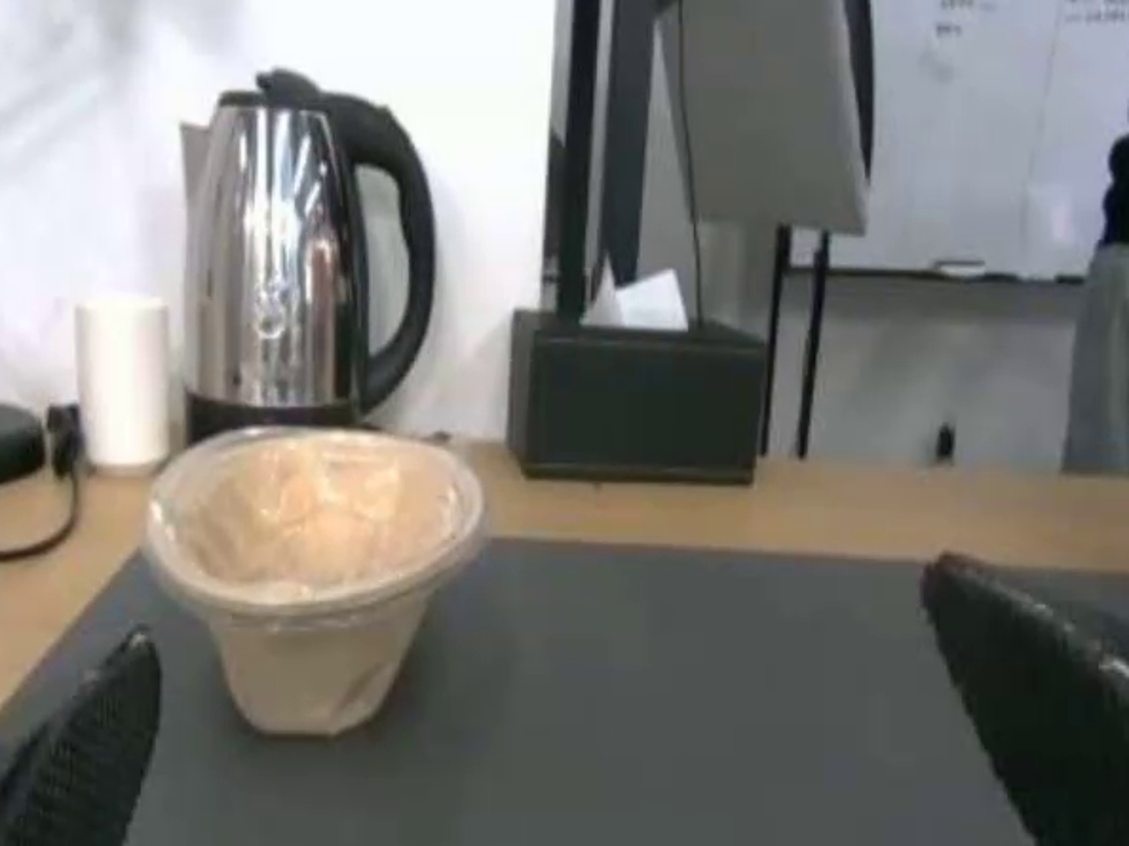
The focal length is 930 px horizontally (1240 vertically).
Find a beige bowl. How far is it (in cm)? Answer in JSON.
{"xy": [310, 540], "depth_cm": 48.2}
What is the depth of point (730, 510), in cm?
71.2
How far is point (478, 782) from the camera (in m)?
0.35
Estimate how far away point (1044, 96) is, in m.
2.50
